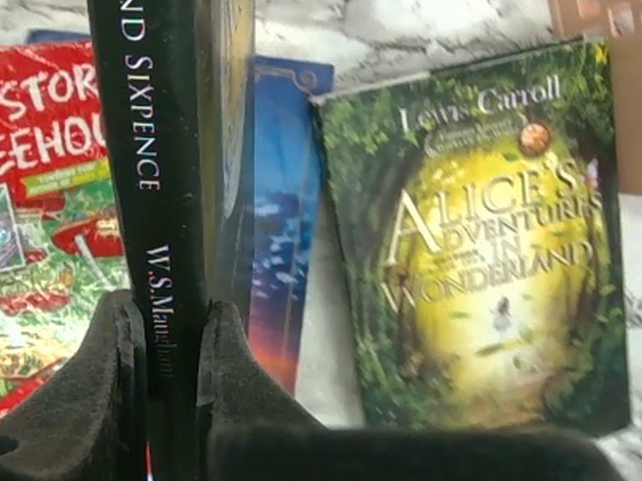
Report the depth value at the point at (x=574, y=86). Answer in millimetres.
It's about 366 millimetres away.
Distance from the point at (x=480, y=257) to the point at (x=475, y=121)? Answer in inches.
The distance is about 2.7 inches.
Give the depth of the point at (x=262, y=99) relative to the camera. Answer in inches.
It's about 12.8 inches away.
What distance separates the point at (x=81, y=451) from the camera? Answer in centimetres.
6.6 centimetres or so.
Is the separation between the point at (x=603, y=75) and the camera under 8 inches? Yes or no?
no
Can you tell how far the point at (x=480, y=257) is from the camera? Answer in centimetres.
About 36.4 centimetres.
